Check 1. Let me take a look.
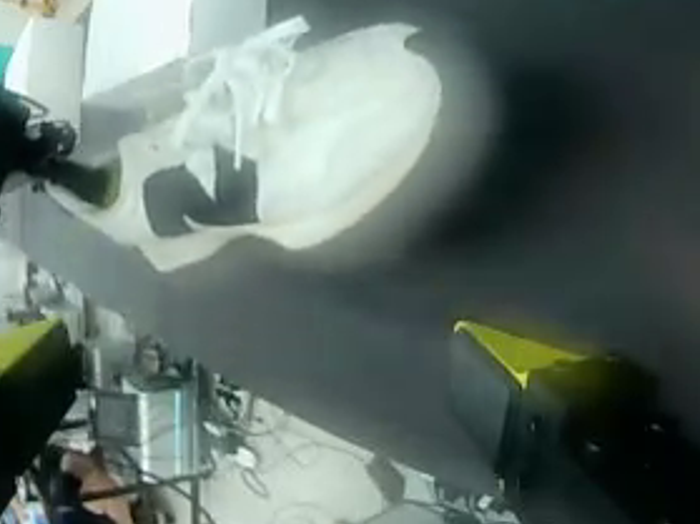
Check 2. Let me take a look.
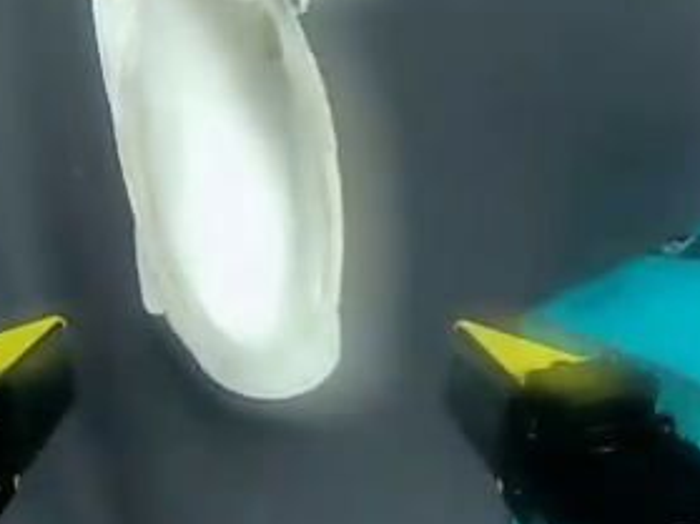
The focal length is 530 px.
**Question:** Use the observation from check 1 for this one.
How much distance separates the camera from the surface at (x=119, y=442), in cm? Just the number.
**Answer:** 197.4

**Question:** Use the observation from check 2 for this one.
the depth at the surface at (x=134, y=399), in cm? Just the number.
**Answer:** 26.7

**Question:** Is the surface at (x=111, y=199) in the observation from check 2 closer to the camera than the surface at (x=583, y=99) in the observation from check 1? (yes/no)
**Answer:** yes

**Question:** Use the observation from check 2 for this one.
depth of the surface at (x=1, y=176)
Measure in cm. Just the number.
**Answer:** 22.0

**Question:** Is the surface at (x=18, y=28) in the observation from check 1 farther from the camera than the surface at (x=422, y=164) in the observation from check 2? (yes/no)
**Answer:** yes

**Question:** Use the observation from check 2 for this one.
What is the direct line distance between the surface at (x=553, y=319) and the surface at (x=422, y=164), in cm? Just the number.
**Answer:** 12.8

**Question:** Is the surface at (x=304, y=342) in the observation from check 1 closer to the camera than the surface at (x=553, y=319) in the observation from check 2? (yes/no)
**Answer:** no

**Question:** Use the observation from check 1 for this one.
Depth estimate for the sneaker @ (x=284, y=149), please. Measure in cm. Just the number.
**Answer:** 26.7

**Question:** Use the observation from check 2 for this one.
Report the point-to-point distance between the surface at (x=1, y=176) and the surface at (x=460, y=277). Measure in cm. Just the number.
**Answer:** 25.9

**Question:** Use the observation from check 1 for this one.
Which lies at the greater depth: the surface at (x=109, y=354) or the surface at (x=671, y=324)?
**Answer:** surface at (x=109, y=354)

